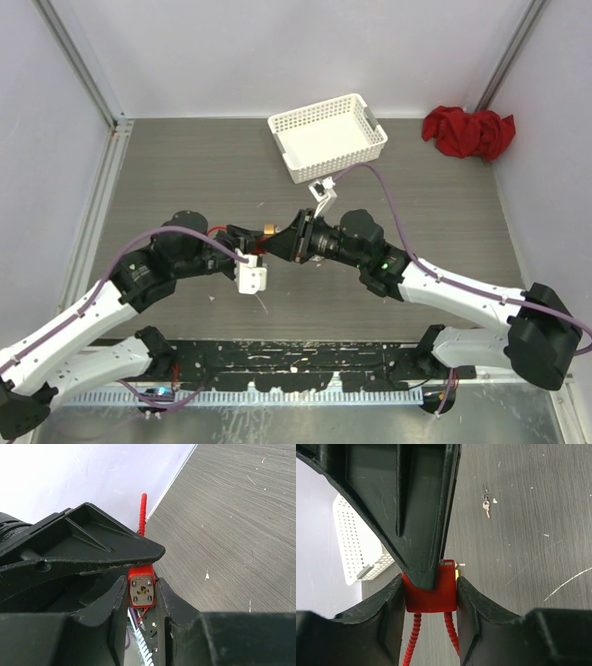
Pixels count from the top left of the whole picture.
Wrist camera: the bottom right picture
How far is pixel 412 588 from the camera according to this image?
124 millimetres

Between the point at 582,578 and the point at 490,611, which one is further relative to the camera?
the point at 582,578

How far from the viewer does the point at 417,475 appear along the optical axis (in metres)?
0.095

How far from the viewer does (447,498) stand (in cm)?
9.5

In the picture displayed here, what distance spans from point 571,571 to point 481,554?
0.469 feet

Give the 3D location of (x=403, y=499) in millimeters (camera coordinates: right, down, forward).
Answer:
(-20, -27, 98)

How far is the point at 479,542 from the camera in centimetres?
38.0

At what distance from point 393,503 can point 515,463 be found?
305 mm

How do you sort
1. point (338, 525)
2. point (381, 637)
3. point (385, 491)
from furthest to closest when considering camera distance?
point (338, 525)
point (385, 491)
point (381, 637)

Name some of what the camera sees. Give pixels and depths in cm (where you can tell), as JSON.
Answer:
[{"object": "red ribbed cable shackle", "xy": [411, 638]}, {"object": "red padlock", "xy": [430, 599], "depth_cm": 12.5}, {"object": "small key", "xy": [486, 507], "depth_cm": 37.0}]

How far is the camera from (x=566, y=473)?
291mm

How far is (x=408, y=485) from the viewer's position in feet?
0.316

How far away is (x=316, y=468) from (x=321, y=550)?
0.623 m

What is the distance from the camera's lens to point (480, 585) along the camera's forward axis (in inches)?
14.81

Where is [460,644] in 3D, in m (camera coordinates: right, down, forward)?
(0.009, 0.051, 0.113)

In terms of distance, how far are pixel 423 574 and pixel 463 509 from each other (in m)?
0.314

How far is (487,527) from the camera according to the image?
14.55 inches

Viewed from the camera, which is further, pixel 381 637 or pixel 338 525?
pixel 338 525
